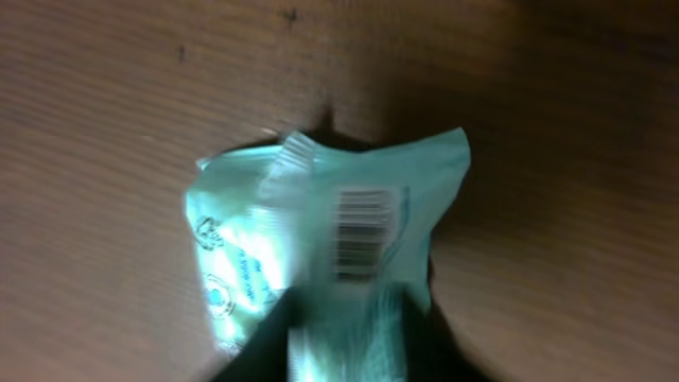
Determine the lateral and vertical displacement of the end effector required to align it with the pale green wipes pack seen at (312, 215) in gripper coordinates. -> Left 0.6 cm; up 2.8 cm.
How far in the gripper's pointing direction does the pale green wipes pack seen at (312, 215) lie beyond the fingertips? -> Approx. 0.6 cm.
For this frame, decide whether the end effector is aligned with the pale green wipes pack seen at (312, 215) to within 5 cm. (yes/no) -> Yes.
